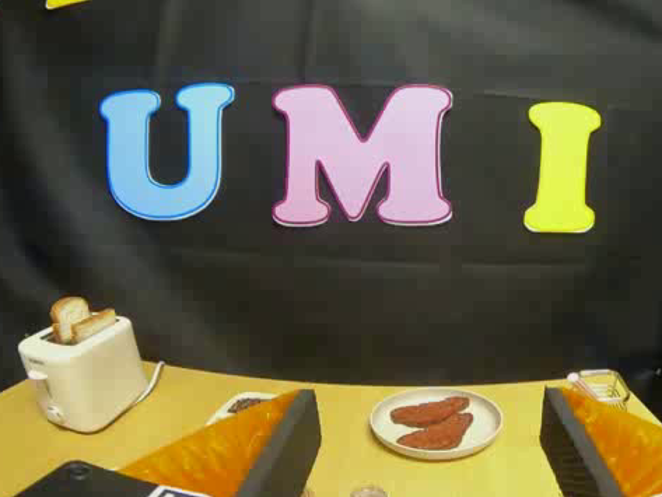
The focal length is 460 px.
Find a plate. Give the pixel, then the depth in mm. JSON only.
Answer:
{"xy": [437, 423], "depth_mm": 641}

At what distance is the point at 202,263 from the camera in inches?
36.90

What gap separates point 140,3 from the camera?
2.892ft

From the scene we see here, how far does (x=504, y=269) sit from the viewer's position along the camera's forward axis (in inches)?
34.31

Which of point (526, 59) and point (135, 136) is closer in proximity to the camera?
point (526, 59)

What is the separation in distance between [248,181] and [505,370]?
69.8 centimetres

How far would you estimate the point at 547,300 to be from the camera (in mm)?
872

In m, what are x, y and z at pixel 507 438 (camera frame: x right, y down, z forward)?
(0.237, 0.326, 0.581)

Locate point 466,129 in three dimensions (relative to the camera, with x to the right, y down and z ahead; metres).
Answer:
(0.262, -0.269, 0.845)

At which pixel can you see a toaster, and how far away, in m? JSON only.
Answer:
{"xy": [83, 371], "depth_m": 0.617}

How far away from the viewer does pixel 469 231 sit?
86.8 centimetres

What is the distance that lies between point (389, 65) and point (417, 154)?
220 millimetres

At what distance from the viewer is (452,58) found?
0.83m

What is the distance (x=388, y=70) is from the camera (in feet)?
2.78

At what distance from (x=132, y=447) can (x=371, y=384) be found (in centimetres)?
52.1

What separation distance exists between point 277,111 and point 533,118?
20.53 inches

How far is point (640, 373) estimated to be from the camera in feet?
2.91

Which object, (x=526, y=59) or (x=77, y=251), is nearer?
(x=526, y=59)
